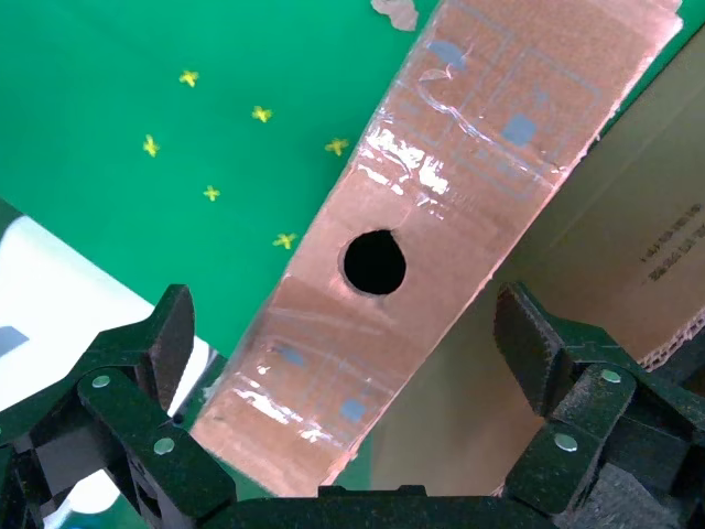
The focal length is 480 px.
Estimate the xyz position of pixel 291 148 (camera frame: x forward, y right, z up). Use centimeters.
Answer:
(36.4, -4.7, 8.8)

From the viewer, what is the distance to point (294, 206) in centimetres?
37.8

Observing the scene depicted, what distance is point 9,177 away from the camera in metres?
0.393

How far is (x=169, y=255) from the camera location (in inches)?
15.93

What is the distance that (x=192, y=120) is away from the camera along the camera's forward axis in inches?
14.28

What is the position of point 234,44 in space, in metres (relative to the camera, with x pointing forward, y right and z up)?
(0.342, -0.086, 0.159)

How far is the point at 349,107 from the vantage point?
34.9cm

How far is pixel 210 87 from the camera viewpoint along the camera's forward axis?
1.158 ft

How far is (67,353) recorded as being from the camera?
454 millimetres

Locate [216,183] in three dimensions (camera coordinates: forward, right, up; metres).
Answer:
(0.378, -0.109, 0.065)

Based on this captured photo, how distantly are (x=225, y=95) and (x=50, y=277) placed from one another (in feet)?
0.804

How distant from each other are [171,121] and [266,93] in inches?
3.14

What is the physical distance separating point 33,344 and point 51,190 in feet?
0.554

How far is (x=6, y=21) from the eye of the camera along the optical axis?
348 millimetres

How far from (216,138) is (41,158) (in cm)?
15.8

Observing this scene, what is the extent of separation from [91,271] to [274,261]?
6.90 inches

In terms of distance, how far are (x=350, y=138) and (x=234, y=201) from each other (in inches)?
4.18

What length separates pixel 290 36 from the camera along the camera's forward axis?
0.337 meters
